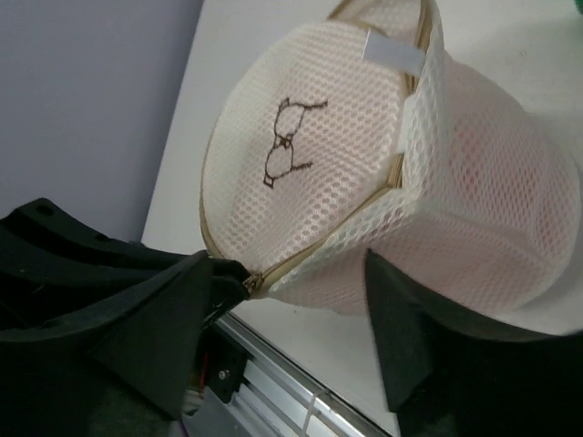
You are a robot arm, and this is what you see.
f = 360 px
Input: Based on this wrist cam shot, is the laundry bag at pixel 357,141 left of where the TCP is now? (Y/N)
Output: N
